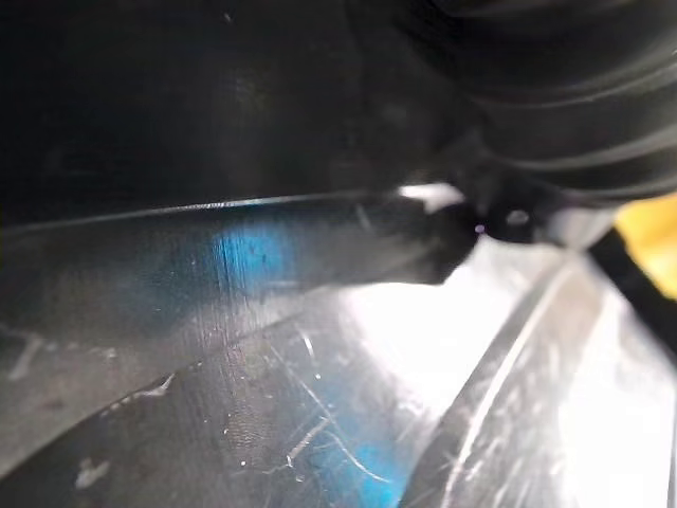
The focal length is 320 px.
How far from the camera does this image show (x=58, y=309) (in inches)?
3.17

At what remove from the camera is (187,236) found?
98 mm

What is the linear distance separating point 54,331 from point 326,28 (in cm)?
10.3

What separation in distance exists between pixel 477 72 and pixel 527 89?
0.042 feet

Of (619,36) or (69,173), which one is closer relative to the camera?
(619,36)

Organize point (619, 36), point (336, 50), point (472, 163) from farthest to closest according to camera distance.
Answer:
point (472, 163), point (336, 50), point (619, 36)

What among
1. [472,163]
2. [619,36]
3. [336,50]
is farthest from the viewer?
[472,163]

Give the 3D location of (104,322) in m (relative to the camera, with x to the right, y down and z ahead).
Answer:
(-0.066, 0.016, 0.086)

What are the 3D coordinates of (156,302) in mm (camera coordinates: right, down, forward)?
(-56, 11, 93)

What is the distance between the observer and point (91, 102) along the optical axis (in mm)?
83

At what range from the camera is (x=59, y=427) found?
0.075 m

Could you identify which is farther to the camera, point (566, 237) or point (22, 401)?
point (566, 237)

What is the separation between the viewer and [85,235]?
0.085 meters

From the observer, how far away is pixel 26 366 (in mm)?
75

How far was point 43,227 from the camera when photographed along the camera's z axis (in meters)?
0.080

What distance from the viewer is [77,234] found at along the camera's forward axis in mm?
84

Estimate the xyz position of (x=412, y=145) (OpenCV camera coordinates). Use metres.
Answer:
(0.023, -0.042, 0.114)

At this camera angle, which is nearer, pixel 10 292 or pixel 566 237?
pixel 10 292

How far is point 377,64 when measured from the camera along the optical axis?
0.079 meters

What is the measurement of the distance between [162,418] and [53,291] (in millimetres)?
43

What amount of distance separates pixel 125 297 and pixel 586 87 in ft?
0.405

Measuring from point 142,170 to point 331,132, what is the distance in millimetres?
60

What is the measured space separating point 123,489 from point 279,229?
0.083 meters
